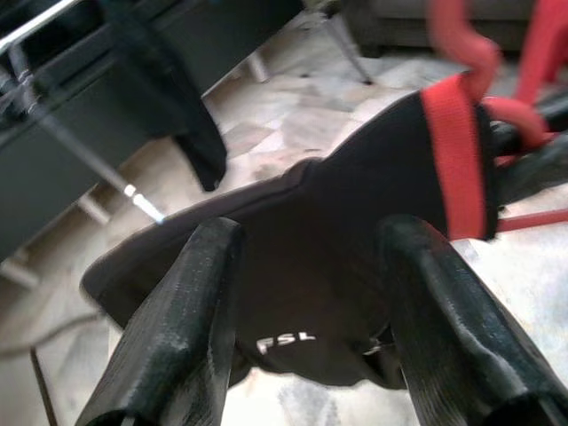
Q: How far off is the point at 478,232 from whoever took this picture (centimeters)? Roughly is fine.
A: 19 cm from the camera.
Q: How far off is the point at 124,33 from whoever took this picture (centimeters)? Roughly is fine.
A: 94 cm from the camera.
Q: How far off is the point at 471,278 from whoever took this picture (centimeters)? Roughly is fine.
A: 7 cm from the camera.
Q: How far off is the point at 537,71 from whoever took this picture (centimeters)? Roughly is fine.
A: 95 cm from the camera.
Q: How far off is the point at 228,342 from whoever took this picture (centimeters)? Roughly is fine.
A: 7 cm from the camera.
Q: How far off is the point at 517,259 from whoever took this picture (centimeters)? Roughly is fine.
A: 89 cm from the camera.
